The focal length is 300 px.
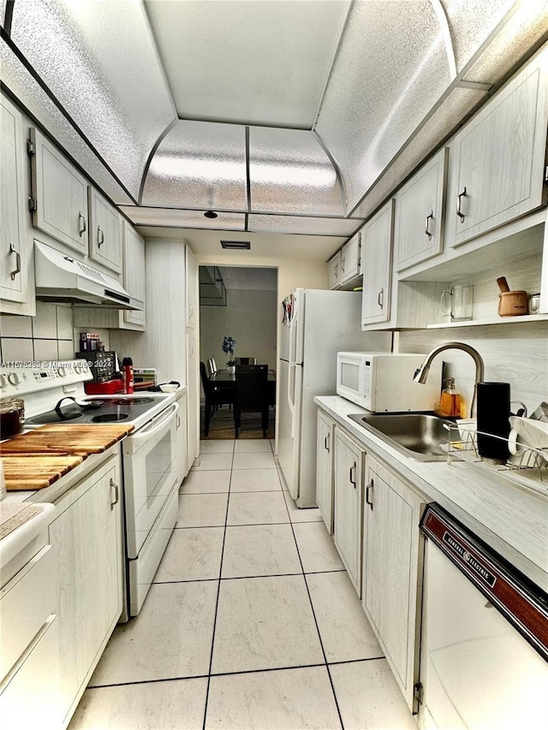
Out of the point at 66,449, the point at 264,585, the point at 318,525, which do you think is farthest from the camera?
the point at 318,525

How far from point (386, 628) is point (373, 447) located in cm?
66

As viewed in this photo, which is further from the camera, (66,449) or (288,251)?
(288,251)

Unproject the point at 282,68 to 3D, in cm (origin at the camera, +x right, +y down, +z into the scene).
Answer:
(4, -136, 139)

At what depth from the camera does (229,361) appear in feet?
21.7

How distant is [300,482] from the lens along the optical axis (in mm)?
2396

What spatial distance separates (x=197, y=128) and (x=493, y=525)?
219 centimetres

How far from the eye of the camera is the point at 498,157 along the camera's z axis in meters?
1.06

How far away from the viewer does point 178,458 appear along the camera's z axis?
2342mm

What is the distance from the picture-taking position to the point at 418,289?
1807mm

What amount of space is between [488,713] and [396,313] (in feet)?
5.14

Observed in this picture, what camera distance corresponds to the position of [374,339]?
2.49m

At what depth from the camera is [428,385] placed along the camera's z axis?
175 cm

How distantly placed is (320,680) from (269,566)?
624 mm

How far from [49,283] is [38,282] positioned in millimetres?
43

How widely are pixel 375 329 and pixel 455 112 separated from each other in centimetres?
117

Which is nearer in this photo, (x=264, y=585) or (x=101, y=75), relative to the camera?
(x=101, y=75)

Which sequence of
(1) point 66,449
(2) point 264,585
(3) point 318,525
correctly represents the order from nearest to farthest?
(1) point 66,449 → (2) point 264,585 → (3) point 318,525

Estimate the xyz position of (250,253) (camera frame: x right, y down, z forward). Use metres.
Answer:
(-0.24, -1.13, 3.08)

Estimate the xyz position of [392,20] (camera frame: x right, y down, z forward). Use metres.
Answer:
(0.43, -1.25, 1.10)

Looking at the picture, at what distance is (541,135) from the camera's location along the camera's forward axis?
35.4 inches

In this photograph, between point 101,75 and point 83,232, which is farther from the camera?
point 83,232

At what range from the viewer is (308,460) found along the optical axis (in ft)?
7.89
